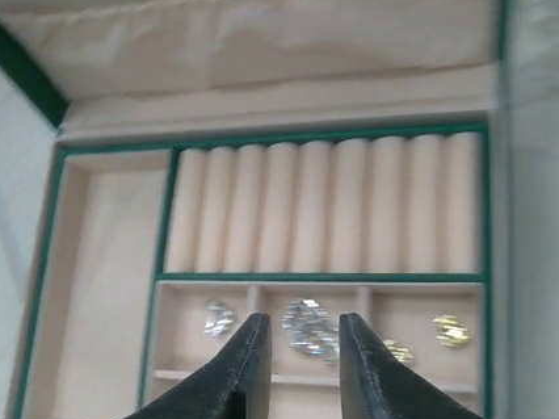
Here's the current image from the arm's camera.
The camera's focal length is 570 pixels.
From the tips of the fingers, how far is it to the box located at <265, 83> (meters)? -> 0.159
Is the jewelry located at <452, 330> still farther away than 0.02 m along the line the tool tip is pointing? -> Yes.
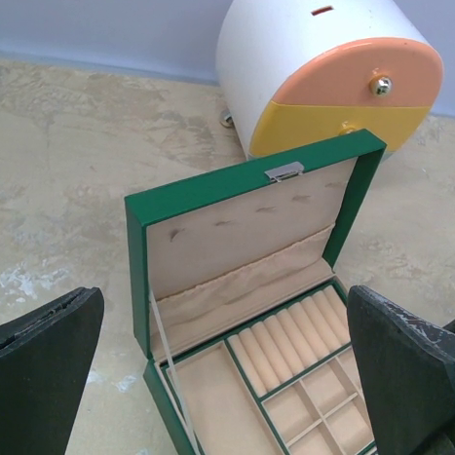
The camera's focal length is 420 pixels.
From the tips of the fingers, how far is it to the box located at <237, 231> (meters)? -> 0.201
